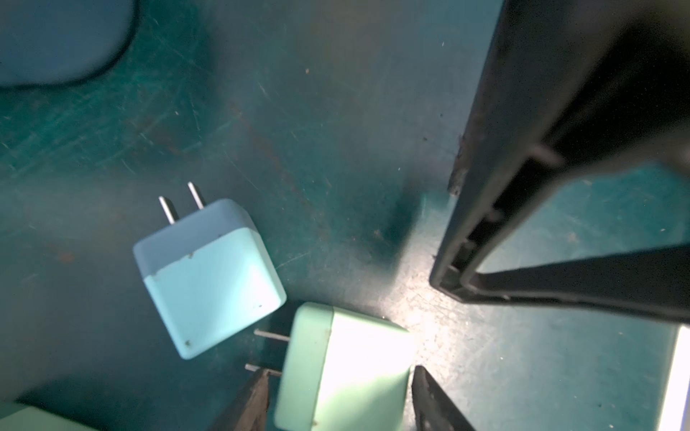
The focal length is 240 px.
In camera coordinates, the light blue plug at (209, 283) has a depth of 8 cm.
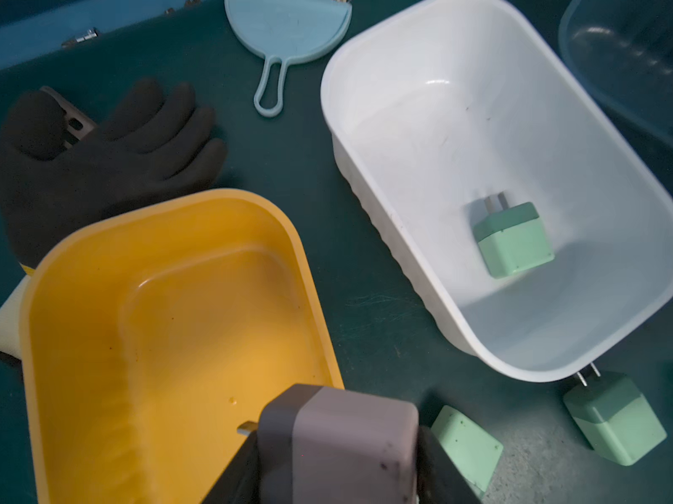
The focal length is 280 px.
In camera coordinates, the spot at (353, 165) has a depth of 18 cm.
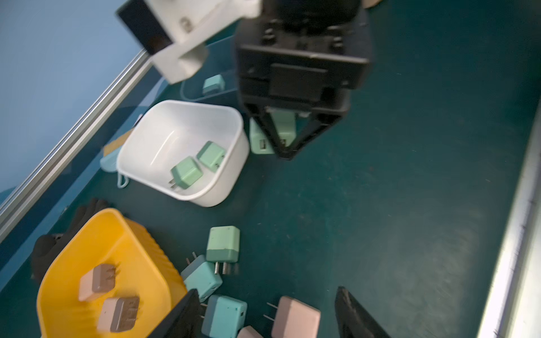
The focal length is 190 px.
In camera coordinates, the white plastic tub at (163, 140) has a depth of 42 cm.
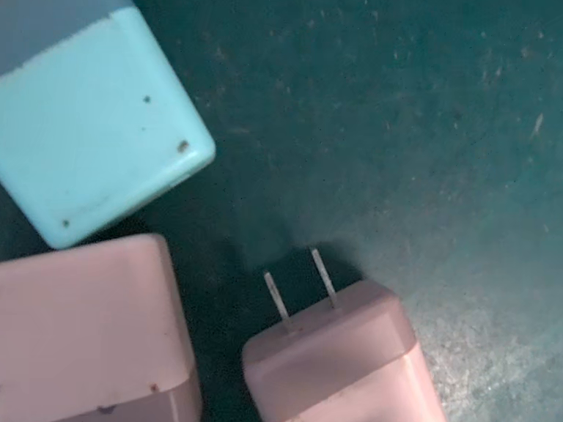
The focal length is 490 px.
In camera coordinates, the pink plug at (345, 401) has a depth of 11 cm.
